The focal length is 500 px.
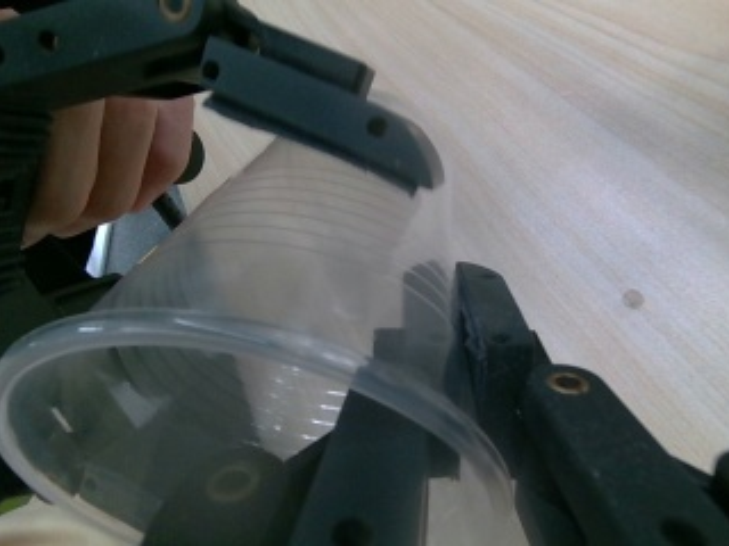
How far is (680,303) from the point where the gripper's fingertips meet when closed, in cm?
8.7

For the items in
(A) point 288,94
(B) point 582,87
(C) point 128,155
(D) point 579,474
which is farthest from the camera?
(B) point 582,87

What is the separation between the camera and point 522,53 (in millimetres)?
218

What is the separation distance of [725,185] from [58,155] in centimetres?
18.9

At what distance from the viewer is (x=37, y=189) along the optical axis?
120mm

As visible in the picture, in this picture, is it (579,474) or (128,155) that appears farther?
(128,155)

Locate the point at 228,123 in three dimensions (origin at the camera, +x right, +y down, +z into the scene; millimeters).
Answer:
(-87, -97, 330)

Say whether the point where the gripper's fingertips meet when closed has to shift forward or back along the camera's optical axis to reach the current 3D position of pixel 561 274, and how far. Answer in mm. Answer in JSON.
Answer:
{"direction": "forward", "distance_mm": 59}

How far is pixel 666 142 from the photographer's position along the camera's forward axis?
0.546ft

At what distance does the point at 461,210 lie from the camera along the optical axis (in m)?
0.20

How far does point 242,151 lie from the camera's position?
1.018 ft

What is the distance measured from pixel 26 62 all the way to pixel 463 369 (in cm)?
8.9

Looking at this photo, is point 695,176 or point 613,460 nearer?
point 613,460

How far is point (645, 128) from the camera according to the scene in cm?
17.3

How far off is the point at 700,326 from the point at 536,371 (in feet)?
0.33

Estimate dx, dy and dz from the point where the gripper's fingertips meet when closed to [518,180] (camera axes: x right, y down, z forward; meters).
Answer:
(0.044, -0.043, 0.083)

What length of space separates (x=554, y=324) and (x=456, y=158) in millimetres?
89

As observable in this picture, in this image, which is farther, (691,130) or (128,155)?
(691,130)

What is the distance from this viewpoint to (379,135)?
6.4cm

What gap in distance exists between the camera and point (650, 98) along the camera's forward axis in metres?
0.18

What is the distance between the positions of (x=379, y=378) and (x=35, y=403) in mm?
58

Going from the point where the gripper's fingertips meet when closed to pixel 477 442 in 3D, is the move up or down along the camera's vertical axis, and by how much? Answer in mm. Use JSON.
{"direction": "down", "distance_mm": 19}

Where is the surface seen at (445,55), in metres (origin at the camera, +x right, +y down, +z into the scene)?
(0.041, -0.109, 0.245)

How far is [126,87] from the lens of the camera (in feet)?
0.31

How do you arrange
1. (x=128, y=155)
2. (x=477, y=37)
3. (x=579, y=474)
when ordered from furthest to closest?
(x=477, y=37) → (x=128, y=155) → (x=579, y=474)

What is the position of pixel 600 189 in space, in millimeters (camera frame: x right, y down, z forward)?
(86, -30, 174)

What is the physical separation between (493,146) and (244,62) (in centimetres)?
15.1
